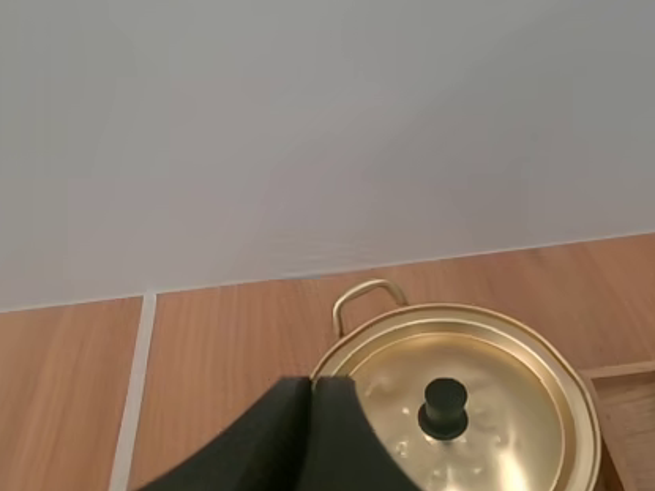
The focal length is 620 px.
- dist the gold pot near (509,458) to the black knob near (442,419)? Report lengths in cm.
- roughly 4.2 cm
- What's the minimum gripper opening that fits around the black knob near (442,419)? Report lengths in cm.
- roughly 2.4 cm
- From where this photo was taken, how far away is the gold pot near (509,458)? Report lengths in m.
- roughly 0.329 m
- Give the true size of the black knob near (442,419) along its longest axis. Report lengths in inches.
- roughly 1.3 in
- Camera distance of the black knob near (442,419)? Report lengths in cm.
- roughly 32.6 cm
